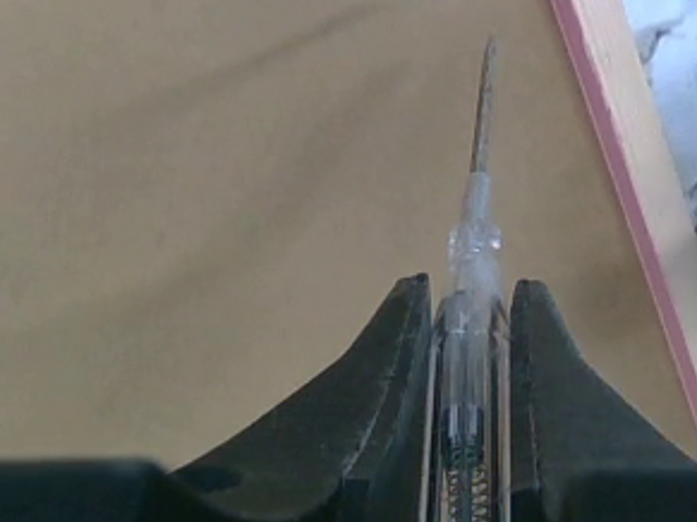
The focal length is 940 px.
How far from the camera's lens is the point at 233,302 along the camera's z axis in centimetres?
23.6

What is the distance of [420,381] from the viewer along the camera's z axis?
4.42 inches

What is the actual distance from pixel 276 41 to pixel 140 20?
3.1cm

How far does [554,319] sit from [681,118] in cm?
17.9

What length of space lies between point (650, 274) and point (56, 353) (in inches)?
6.24

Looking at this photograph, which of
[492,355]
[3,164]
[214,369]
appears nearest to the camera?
[492,355]

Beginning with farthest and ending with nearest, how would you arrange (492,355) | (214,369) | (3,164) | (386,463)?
1. (214,369)
2. (3,164)
3. (492,355)
4. (386,463)

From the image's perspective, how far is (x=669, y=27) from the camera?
27.1cm

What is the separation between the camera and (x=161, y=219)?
0.747 ft

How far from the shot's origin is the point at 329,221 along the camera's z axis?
239 mm

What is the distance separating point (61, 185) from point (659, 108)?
0.17 metres

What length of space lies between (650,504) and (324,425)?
61 mm

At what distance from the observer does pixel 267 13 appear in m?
0.23

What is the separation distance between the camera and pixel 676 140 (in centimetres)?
27.8

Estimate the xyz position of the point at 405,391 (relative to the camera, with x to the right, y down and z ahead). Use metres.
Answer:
(0.006, 0.014, 0.101)

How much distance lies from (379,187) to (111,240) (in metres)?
0.06

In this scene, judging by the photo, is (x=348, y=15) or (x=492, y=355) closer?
(x=492, y=355)

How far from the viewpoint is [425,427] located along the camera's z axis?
0.12 m

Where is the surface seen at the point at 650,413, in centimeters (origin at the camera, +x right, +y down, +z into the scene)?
(9.1, 4.7, 27.9)

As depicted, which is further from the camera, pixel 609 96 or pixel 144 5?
pixel 609 96

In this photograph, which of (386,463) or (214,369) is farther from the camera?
(214,369)

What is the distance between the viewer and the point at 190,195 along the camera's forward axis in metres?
0.23

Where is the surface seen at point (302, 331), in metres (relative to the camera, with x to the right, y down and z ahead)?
(-0.011, 0.017, 0.242)
